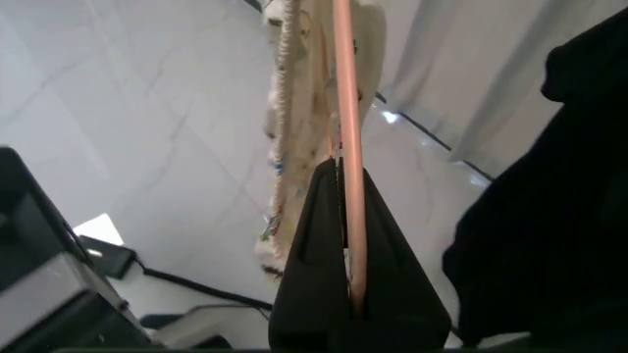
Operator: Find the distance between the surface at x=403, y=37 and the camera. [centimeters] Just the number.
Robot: 141.5
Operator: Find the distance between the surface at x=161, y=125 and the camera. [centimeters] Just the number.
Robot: 149.4
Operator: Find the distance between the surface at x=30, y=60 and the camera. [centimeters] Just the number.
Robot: 165.9
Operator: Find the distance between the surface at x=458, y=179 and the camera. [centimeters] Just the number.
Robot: 147.1
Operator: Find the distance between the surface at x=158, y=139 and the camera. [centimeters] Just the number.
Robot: 144.1
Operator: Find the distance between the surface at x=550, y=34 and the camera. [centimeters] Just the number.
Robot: 102.8
